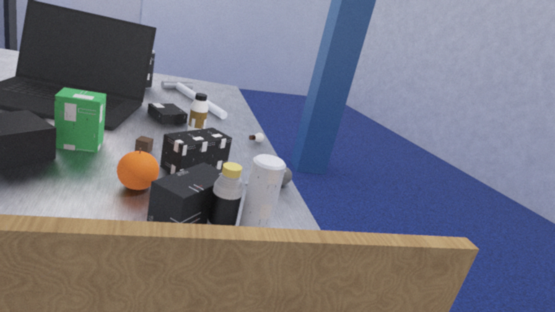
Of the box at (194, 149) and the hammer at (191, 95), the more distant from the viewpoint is the hammer.
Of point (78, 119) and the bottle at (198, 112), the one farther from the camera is the bottle at (198, 112).
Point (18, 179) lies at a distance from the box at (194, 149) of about 0.300 m.
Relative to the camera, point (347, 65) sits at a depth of 2.471 m.
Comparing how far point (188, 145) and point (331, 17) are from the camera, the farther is point (331, 17).
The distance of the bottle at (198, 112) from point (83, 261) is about 0.742 m.
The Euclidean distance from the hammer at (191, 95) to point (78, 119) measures 0.541 m.
